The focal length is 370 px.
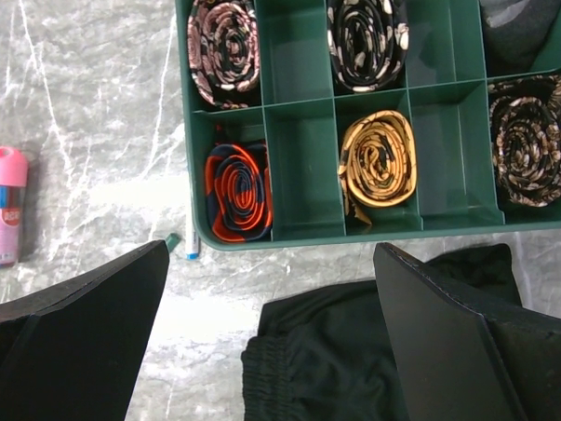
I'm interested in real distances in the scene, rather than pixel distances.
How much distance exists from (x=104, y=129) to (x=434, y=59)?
14.01 inches

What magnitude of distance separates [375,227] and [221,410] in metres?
0.259

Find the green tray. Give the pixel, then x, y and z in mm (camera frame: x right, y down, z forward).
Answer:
(349, 236), at (54, 20, 286)

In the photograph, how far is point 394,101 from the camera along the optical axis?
1.023 ft

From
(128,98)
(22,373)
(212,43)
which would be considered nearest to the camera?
(22,373)

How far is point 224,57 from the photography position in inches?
13.50

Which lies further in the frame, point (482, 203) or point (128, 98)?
point (128, 98)

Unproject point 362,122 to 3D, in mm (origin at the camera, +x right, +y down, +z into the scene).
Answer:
(64, -69, 284)

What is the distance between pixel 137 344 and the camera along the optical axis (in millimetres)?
123

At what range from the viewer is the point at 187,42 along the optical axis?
306 mm

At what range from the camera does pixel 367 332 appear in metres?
0.341

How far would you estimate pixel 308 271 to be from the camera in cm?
37.6

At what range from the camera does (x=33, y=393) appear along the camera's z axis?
0.073m

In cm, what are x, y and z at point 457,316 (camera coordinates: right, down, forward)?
(3.9, 2.3, 8.0)

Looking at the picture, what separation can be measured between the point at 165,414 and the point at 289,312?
0.188 m

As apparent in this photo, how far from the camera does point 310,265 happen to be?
375mm

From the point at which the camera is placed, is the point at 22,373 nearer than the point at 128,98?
Yes

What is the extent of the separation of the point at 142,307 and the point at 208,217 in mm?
192
